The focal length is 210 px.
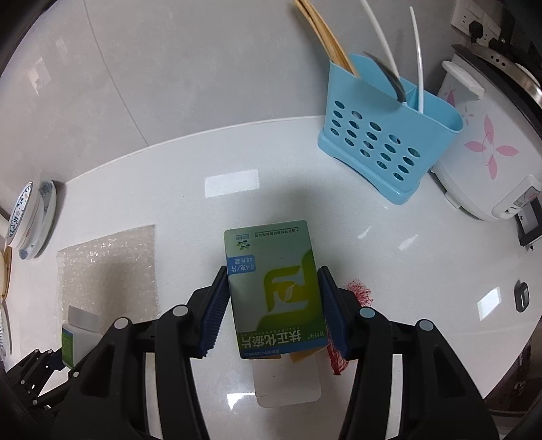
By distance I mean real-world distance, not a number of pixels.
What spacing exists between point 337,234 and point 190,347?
0.20m

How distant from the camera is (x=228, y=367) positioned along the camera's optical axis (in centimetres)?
16.5

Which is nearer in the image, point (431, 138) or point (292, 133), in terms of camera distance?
point (431, 138)

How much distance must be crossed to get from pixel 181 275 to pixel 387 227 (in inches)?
9.66

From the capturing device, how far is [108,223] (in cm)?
24.0

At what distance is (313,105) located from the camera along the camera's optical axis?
29.9cm

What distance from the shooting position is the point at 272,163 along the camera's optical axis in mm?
274

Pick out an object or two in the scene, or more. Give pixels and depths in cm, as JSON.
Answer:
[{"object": "green medicine box", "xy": [274, 291], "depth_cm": 10.4}]

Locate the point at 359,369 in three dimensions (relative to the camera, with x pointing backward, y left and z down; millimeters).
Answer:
(-50, -26, 47)

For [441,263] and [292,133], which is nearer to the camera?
[441,263]

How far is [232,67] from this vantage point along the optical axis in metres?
0.22

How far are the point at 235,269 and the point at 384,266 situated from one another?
17.6cm

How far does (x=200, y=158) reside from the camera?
0.28 m

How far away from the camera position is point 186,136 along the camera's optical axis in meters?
0.31

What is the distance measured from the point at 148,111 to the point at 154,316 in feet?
0.94

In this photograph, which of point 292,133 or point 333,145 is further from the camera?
point 292,133

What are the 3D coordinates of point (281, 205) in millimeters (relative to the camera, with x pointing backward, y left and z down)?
(-244, -6, -18)

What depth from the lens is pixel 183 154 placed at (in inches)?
11.43
